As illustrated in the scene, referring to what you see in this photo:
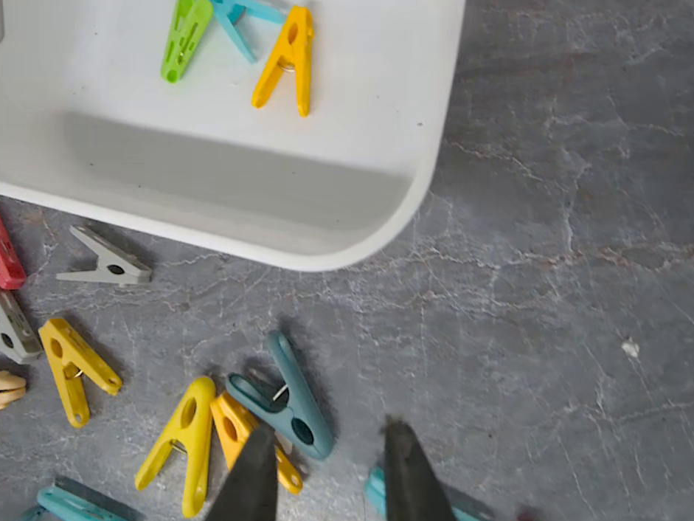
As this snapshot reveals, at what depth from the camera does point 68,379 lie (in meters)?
0.279

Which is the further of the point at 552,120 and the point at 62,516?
the point at 62,516

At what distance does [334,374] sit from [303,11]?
17.7 cm

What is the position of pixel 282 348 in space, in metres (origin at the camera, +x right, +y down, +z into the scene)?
(-0.032, 0.039, 0.256)

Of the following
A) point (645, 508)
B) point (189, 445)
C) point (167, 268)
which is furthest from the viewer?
point (167, 268)

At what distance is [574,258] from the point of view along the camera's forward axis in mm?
236

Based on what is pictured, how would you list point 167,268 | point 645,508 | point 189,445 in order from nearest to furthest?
point 645,508, point 189,445, point 167,268

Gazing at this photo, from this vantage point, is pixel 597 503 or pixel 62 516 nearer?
pixel 597 503

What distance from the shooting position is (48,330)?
0.916ft

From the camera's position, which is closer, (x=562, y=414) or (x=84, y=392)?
(x=562, y=414)

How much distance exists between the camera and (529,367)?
238mm

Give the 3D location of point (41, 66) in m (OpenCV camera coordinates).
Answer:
(-0.178, -0.105, 0.268)

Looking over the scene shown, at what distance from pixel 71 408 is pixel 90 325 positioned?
0.041m

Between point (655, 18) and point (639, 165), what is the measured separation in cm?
6.7

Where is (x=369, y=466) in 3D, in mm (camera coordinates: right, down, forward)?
(10, 87, 252)

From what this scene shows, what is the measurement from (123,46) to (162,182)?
0.089 m

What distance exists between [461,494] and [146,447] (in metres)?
0.160

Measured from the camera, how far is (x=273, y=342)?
9.80 inches

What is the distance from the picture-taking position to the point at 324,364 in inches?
10.16

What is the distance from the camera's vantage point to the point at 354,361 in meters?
0.255

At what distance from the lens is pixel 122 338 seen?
0.282 metres

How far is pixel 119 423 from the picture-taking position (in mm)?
281

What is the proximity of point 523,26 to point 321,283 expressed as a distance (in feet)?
0.516
